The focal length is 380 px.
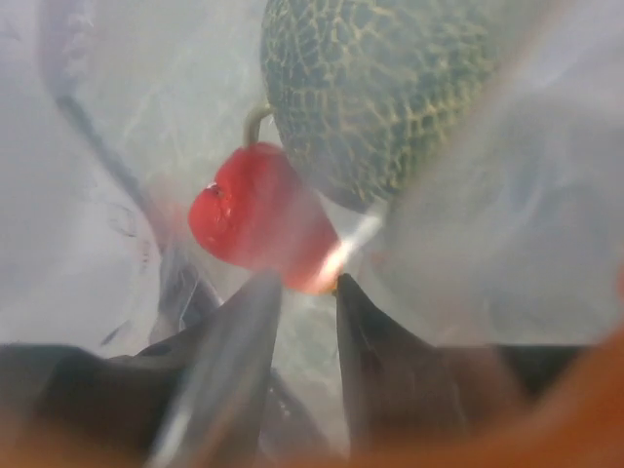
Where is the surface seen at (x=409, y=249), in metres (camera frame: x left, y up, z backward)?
(-0.057, -0.011, -0.244)

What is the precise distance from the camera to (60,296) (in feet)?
1.171

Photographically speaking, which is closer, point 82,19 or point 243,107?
point 243,107

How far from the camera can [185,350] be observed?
7.3 cm

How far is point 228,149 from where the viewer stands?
1.081ft

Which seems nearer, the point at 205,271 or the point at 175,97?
the point at 175,97

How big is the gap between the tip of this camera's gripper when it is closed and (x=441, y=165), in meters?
0.116

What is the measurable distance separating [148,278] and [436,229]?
0.333 m

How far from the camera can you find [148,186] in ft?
1.422

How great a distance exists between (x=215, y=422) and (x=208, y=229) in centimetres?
10.8

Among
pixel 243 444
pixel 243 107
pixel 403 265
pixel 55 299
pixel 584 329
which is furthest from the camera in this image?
pixel 55 299

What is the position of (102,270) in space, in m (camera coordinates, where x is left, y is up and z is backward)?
(0.239, -0.043, -0.419)

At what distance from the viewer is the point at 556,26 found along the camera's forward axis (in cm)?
16.9

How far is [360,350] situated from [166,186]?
15.11 inches

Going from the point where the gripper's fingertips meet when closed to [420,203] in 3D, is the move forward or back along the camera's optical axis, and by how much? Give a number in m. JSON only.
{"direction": "forward", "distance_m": 0.082}

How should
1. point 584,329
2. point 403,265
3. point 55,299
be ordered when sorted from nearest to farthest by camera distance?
point 584,329, point 403,265, point 55,299

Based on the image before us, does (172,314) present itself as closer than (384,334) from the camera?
No

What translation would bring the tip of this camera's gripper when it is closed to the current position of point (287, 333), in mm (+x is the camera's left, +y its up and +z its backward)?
(24, -73, -196)

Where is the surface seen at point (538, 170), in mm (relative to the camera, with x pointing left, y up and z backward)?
(-108, 31, -188)

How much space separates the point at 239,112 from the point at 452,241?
0.195 metres

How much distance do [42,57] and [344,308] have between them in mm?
560

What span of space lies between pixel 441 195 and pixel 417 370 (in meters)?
0.199

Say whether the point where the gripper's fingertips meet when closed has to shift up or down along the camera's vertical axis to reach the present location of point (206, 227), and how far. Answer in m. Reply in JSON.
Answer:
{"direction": "up", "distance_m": 0.020}

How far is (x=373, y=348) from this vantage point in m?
0.075

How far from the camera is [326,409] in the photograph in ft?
1.108

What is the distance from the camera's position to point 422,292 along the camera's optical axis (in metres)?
0.246

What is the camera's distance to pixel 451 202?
219mm
